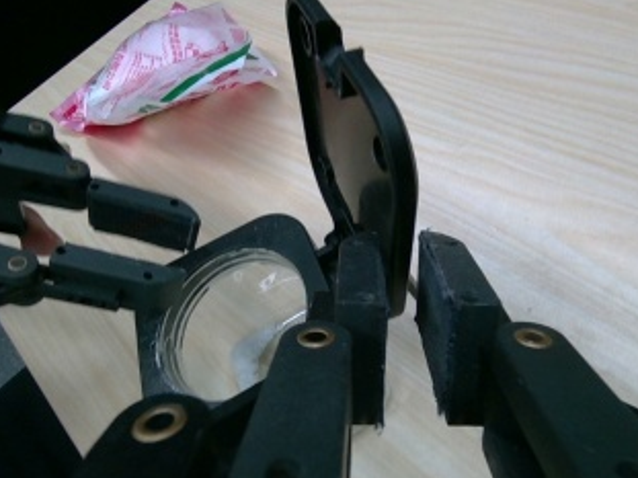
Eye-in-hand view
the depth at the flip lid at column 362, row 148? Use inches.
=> 4.2
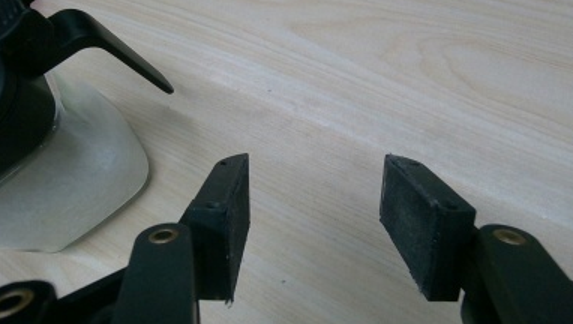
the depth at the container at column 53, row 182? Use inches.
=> 5.0
